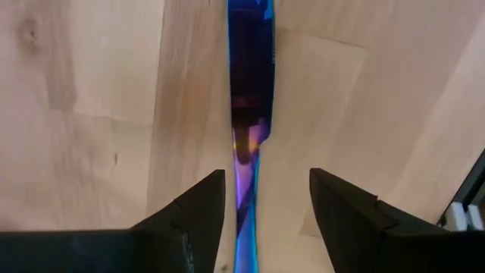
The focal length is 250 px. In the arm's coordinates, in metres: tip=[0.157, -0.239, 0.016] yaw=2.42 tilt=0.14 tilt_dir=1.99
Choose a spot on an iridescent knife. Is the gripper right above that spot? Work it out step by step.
Iridescent knife: pixel (250, 114)
Where the gripper would land: (260, 163)
Gap right in the picture ≈ -0.005 m
Gap up in the picture ≈ 0.026 m
Picture right, in the arm's axes = (cos(yaw), sin(yaw)) = (cos(2.42), sin(2.42)) = (-0.751, 0.661)
Picture up, in the arm's axes = (-sin(yaw), cos(yaw)) = (-0.661, -0.751)
Move = gap right · picture right + gap up · picture up = -0.005 · (-0.751, 0.661) + 0.026 · (-0.661, -0.751) = (-0.013, -0.023) m
Target = tip + move = (0.157, -0.239) + (-0.013, -0.023) = (0.144, -0.262) m
Length of the move = √((-0.013)² + (-0.023)²) = 0.026 m
Lined up (within 0.02 m)? 0.026 ≥ 0.02, so no
